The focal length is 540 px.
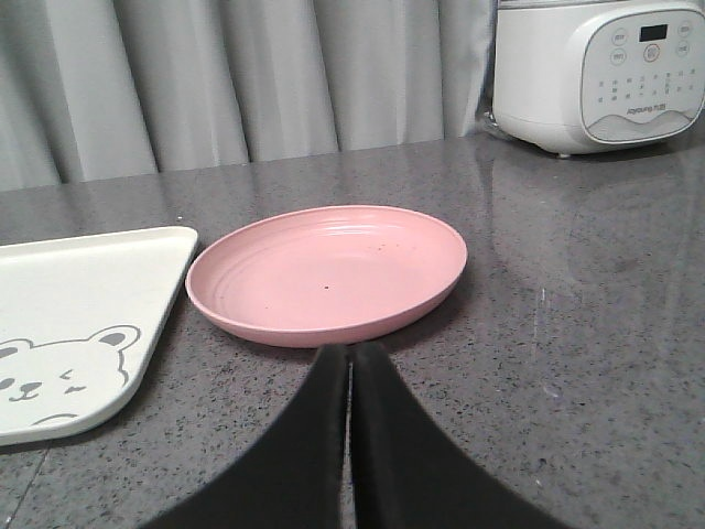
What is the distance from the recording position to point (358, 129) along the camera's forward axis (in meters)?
0.794

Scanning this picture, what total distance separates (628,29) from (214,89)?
1.630ft

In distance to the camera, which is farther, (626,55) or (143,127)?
(143,127)

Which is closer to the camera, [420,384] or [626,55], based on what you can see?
[420,384]

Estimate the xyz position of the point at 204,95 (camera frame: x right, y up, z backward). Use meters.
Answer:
(-0.201, 0.209, -0.743)

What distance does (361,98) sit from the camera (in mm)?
778

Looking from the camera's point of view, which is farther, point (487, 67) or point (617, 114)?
point (487, 67)

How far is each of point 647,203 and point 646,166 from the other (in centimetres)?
11.4

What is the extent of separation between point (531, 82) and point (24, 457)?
593 mm

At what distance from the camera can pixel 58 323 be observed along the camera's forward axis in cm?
38.8

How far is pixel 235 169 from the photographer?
2.491 ft

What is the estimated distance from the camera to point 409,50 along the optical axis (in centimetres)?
74.3

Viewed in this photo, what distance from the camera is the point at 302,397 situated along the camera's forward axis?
9.1 cm

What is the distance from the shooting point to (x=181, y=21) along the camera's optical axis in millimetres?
708

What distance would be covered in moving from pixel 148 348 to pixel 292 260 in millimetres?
142

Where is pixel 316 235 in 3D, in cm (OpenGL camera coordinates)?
(-3.1, 1.2, -47.0)

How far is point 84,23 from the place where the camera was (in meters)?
0.680

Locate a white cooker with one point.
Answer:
(602, 71)
